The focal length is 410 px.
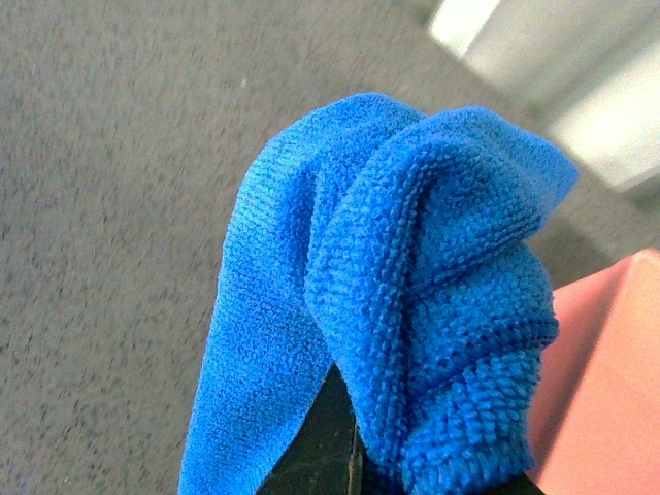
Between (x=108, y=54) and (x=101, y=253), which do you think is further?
(x=108, y=54)

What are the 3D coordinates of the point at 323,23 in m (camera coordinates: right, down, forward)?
(-0.006, -0.217, 0.387)

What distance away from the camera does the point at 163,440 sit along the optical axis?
0.816 ft

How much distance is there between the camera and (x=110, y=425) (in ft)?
0.80

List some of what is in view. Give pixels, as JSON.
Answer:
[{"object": "bin", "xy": [609, 391]}]

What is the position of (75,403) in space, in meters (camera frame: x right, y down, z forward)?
(-0.153, 0.091, 0.244)

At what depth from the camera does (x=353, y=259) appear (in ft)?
0.21

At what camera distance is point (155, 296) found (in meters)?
0.27

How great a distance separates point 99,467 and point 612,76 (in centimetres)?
48.5

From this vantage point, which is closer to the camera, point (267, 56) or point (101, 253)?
point (101, 253)

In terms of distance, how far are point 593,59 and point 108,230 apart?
426mm

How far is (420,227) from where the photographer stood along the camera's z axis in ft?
0.22

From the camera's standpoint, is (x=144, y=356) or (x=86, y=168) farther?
(x=86, y=168)

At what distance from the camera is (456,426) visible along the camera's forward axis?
6.0cm

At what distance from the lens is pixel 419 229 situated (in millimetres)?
66

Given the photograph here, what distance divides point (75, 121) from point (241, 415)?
28.5cm

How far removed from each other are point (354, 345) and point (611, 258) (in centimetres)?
40.4

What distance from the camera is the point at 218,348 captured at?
0.12 m
